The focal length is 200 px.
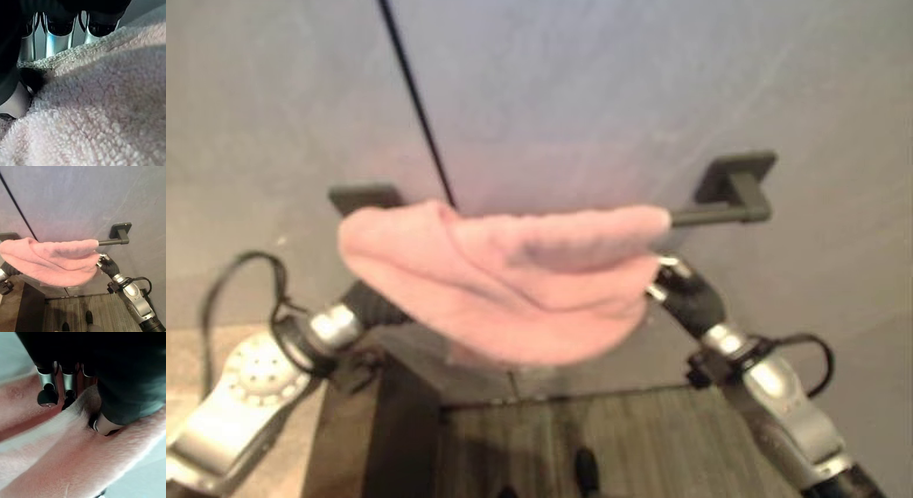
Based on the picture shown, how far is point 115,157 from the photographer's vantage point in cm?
9.4

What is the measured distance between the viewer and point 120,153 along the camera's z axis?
9.6 cm

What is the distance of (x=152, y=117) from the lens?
0.112 m

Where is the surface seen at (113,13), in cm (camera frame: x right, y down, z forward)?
(1.2, -2.9, 9.8)

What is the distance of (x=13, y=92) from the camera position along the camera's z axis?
8.0 centimetres

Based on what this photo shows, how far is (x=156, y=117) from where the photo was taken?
0.113 meters

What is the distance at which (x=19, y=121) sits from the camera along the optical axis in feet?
0.277

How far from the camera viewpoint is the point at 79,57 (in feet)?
0.352

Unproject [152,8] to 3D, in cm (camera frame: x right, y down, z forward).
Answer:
(4.7, -5.2, 16.6)

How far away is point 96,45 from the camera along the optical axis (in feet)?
0.374

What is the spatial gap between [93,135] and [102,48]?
1.81 inches

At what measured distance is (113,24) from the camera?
110 millimetres

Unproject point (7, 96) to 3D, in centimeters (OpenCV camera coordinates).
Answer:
(-3.0, 0.5, 7.9)
